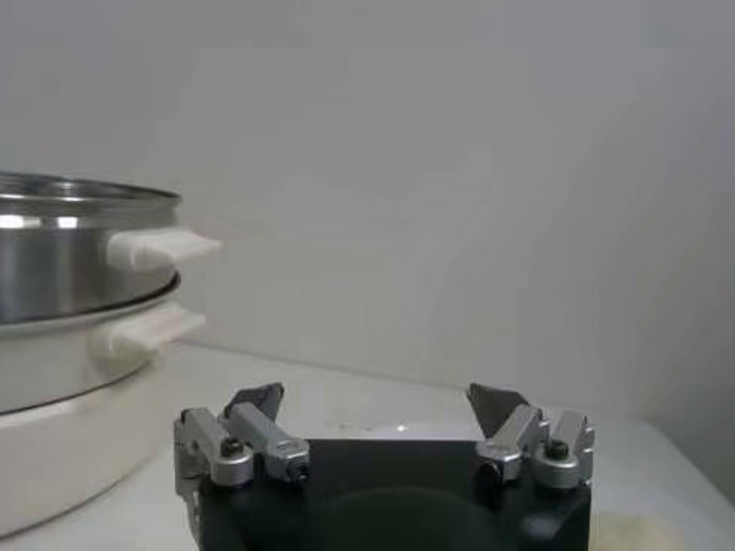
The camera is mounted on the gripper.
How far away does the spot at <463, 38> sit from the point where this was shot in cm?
about 56.4 cm
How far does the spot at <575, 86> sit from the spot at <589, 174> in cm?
about 9.9 cm
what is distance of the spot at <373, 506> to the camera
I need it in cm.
about 13.1 cm
